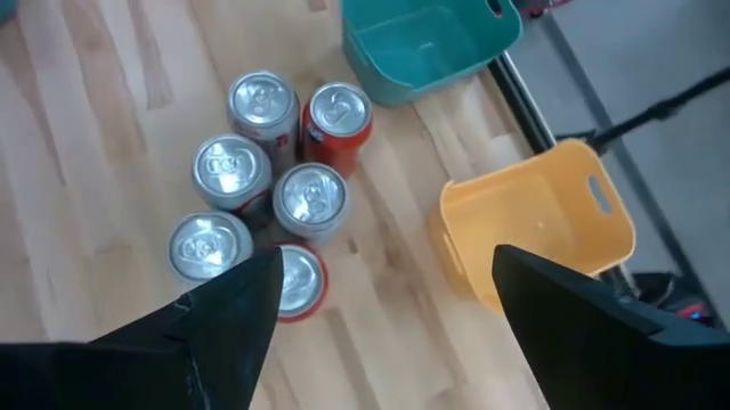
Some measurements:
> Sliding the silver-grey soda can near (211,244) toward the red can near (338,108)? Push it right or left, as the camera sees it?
right
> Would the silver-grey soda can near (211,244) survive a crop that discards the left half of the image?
no
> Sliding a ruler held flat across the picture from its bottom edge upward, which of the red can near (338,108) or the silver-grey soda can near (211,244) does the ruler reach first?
the silver-grey soda can
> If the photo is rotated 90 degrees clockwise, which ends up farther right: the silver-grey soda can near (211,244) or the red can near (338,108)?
the red can
